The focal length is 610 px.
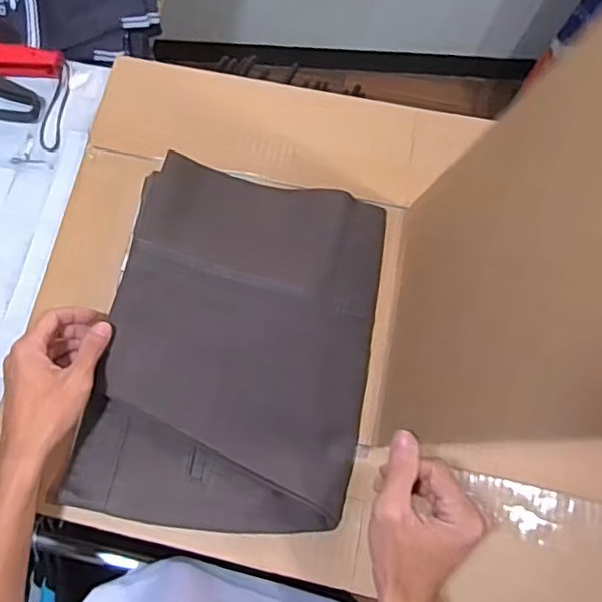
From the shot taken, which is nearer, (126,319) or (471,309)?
(471,309)

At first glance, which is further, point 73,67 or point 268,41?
point 268,41

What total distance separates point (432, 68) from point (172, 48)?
75.0 centimetres

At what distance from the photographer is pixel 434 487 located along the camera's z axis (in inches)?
18.91

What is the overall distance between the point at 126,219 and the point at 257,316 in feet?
0.661

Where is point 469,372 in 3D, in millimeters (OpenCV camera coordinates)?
(124, 54, 486)

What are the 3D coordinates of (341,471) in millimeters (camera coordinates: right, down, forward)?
(34, 157, 579)

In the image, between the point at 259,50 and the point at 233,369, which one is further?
the point at 259,50

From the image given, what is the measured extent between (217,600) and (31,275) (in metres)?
0.367

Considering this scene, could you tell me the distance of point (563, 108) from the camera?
41.7cm

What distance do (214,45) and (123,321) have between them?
4.611 feet

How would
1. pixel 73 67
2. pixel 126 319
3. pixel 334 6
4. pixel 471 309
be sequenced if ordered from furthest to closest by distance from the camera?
pixel 334 6 → pixel 73 67 → pixel 126 319 → pixel 471 309

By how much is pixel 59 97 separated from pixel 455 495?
58.4cm

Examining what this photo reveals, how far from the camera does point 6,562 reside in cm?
44.7

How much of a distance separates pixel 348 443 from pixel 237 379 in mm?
122

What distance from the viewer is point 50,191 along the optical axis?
64.6cm

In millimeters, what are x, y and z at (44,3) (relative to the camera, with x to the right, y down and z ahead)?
(-346, -401, 764)

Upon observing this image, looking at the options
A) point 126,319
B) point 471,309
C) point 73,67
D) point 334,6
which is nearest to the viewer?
point 471,309

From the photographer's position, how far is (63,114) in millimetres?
670

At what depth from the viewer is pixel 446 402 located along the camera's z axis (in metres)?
0.503

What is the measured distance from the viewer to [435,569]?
18.64 inches

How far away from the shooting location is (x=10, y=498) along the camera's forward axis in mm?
456

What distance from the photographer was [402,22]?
5.462ft
